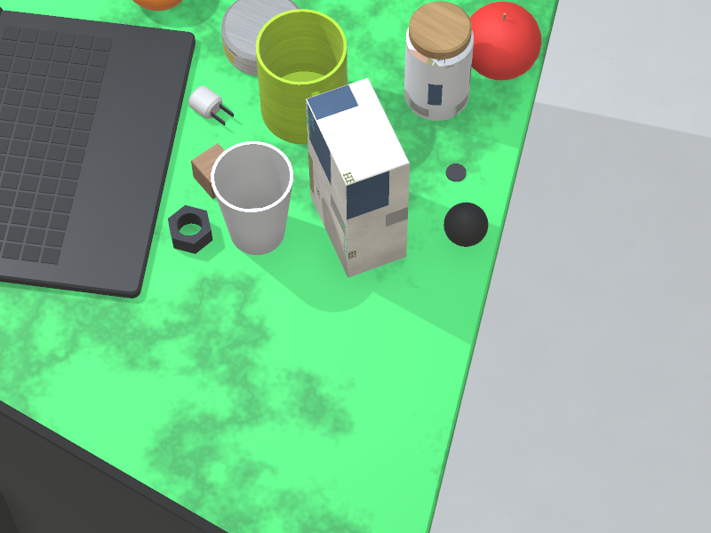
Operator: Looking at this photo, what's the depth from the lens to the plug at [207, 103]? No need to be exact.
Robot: It's roughly 2.0 meters from the lens.
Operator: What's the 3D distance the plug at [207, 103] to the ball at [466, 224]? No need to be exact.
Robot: approx 0.3 meters
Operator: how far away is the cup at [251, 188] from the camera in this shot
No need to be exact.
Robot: Looks like 1.9 meters.
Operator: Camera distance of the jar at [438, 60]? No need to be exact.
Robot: Somewhere near 1.9 meters.
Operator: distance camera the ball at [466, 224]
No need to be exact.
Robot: Estimated at 1.9 meters.
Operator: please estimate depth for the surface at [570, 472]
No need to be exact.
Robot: I'd say 2.5 meters.
